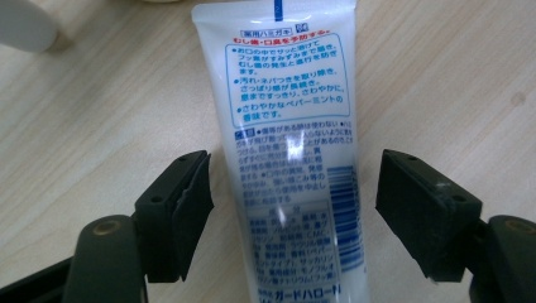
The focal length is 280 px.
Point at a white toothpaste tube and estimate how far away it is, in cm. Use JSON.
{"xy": [291, 95], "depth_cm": 9.4}
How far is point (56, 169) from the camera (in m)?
0.110
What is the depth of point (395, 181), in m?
0.085
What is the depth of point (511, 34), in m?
0.117
